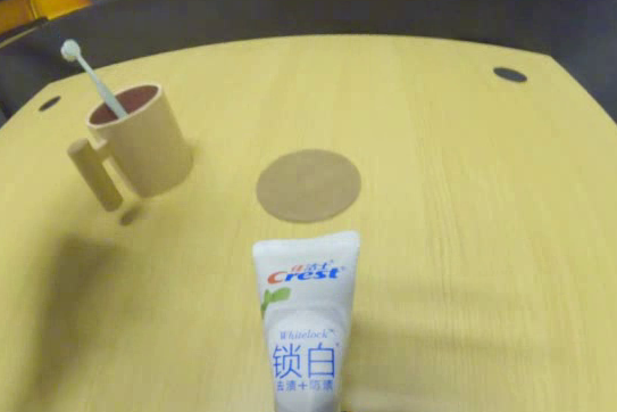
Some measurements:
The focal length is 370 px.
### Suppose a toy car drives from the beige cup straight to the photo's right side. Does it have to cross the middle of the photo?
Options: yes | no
yes

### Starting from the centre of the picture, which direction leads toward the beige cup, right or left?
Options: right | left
left

